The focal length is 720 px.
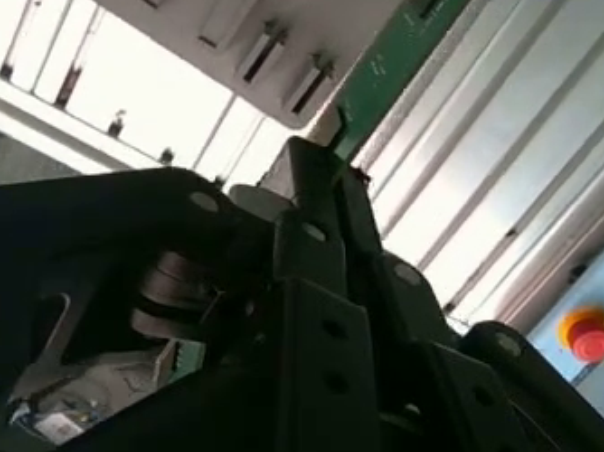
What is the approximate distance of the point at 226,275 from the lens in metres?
0.12

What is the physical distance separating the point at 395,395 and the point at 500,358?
0.94 inches

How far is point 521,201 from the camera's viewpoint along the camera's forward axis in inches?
19.81

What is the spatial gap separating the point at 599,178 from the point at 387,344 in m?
0.43

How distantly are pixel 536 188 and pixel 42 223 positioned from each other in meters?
0.45

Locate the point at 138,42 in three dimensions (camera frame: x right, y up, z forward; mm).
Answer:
(-104, 117, 452)

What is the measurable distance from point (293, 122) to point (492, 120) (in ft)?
0.43

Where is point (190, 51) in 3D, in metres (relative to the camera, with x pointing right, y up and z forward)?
(-0.070, 0.109, 0.445)

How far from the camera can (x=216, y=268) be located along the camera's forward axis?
0.376 ft

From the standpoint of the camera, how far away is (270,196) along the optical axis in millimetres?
139

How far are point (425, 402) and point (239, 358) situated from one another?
0.03m

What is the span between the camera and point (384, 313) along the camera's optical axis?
0.395 ft

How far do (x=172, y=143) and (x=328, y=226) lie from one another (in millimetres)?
373

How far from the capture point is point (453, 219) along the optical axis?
1.679ft

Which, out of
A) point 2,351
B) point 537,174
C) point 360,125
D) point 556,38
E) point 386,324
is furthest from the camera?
point 537,174

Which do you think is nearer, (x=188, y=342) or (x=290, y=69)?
(x=188, y=342)

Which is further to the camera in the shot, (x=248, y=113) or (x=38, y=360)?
(x=248, y=113)

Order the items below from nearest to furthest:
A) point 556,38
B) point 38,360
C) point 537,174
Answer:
point 38,360
point 556,38
point 537,174

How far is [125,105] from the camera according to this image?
473 millimetres

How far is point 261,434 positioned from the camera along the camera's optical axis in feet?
0.26

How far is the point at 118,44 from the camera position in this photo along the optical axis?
45.3cm

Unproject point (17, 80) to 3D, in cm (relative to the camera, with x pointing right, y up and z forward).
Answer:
(-18.8, 9.6, 46.5)

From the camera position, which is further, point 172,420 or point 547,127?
point 547,127
